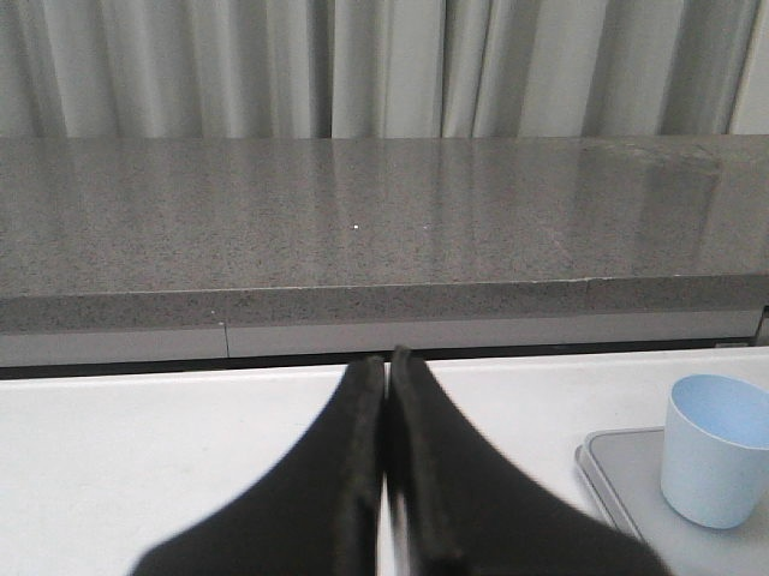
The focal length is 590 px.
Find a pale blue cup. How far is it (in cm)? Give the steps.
Position in the image: (733, 402)
Edges: (711, 527), (723, 376)
Apparent size = sqrt((723 - 711)**2 + (527 - 376)**2) = 151 px
Real size ~ 10.0 cm
Distance from the camera = focal length * real size / apparent size = 590 * 10.0 / 151 = 39.1 cm
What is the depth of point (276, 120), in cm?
115.9
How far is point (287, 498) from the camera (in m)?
0.07
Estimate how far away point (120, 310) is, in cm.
57.6
